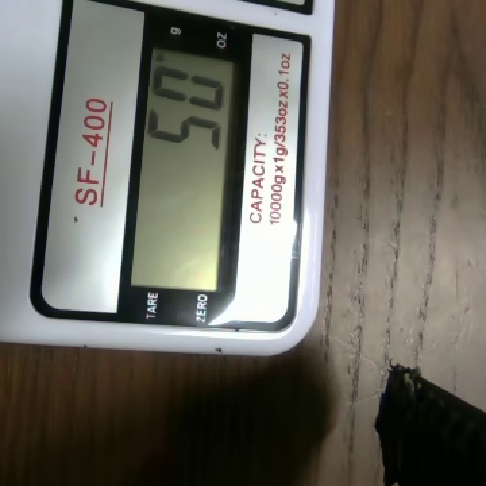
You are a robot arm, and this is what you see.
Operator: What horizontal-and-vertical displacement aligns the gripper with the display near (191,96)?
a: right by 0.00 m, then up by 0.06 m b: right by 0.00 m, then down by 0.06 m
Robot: a
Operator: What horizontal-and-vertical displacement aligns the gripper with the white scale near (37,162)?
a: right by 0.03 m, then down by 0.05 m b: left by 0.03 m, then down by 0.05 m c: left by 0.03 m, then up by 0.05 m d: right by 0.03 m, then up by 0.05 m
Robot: c
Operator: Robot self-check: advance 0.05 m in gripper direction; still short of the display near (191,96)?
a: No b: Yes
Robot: a
